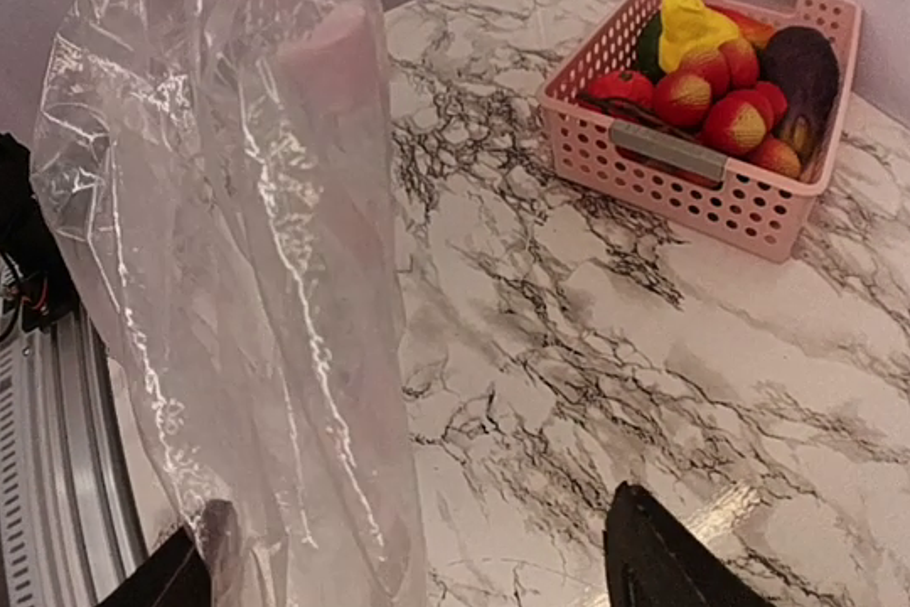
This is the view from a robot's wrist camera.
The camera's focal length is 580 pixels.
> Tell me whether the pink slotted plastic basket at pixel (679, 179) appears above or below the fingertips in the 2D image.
Above
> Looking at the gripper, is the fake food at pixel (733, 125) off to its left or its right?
Right
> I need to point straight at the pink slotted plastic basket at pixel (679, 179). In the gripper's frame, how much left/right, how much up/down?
Right: 17.9 cm / down: 3.7 cm
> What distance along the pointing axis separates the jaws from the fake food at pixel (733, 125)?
24.3 cm
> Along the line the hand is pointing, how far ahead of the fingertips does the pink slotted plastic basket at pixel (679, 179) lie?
27.6 cm
